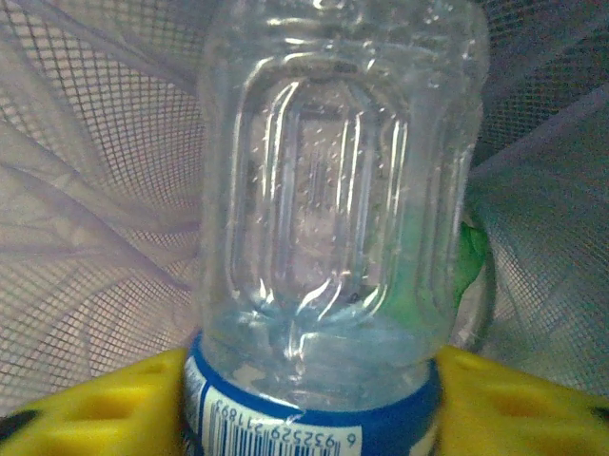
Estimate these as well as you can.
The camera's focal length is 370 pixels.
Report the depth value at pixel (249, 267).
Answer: 7.4 centimetres.
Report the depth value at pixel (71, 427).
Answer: 5.9 centimetres.
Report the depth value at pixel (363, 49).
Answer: 6.6 centimetres.
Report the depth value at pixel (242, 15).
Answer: 7.1 centimetres.
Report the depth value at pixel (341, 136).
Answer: 6.9 centimetres.
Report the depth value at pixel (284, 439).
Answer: 6.7 centimetres.
